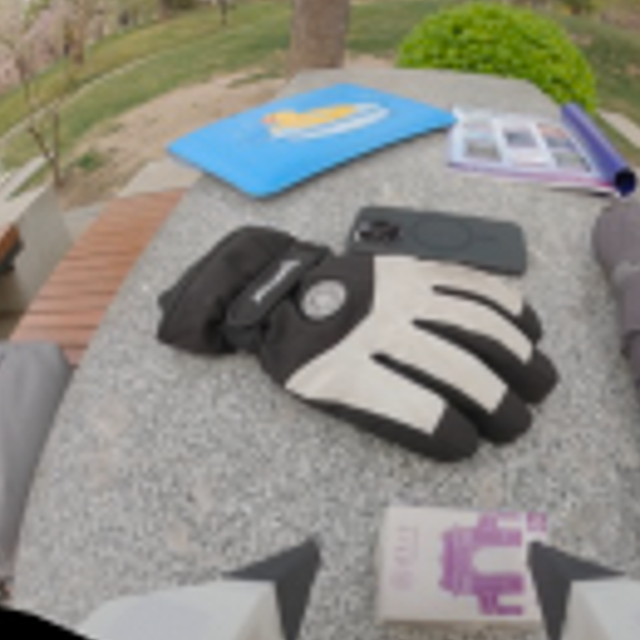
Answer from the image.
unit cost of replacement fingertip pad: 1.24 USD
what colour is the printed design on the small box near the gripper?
purple
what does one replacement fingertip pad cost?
1.24 USD
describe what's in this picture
A gripper's view of an outdoor stone table with a pair of gloves, a phone, a flat blue item, an open booklet and a small printed box on it, with grass and a bush behind.
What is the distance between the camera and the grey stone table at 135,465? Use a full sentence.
The distance from the camera to the grey stone table at 135,465 comes out to 22.5 centimeters.
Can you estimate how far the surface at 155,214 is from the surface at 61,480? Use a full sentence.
A string stretched from the surface at 61,480 to the surface at 155,214 would measure 107.2 centimeters.
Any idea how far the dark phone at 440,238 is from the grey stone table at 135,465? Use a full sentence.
The direct distance between the dark phone at 440,238 and the grey stone table at 135,465 works out to 27.4 centimeters.
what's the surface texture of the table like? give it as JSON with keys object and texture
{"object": "table", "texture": "speckled, granite-like"}
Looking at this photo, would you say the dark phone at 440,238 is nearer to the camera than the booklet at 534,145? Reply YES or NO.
YES
